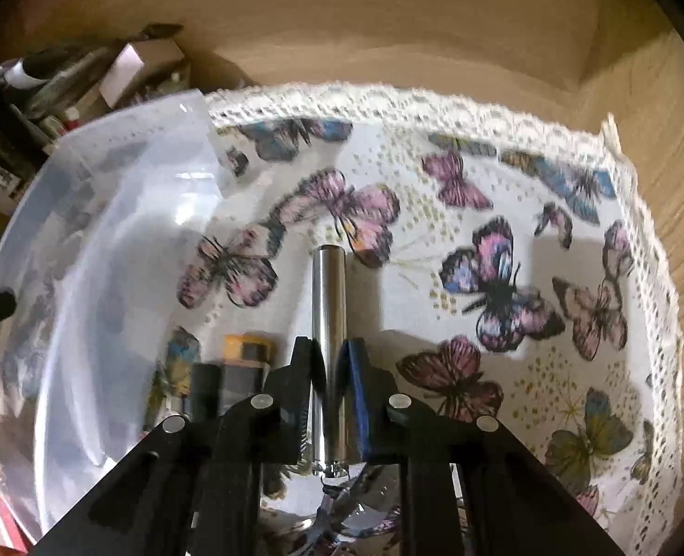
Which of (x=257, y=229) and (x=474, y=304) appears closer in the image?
(x=474, y=304)

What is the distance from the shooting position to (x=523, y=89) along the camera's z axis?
203mm

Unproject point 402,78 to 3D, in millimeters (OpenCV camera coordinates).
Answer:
(64, -202, 234)

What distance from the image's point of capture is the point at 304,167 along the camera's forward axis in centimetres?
18.3

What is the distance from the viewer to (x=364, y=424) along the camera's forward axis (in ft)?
0.241

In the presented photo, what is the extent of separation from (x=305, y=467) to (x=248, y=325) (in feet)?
0.247

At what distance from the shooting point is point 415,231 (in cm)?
15.7

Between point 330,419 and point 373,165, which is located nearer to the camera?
point 330,419

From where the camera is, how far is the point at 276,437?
69mm

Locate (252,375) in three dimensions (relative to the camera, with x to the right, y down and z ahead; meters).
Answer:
(-0.040, 0.045, 0.120)

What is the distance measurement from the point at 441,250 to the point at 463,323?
4.2 cm

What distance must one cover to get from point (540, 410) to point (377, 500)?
0.304 ft

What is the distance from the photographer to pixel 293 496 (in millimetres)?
100

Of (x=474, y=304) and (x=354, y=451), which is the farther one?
(x=474, y=304)

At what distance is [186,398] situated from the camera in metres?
0.120

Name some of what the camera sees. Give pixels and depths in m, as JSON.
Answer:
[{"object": "shiny metal cylinder", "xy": [329, 323], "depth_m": 0.119}, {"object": "cloth", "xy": [496, 249], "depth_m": 0.150}, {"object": "bin", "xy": [103, 249], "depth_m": 0.164}]

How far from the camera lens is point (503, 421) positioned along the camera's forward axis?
0.110 meters

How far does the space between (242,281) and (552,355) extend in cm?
17.7
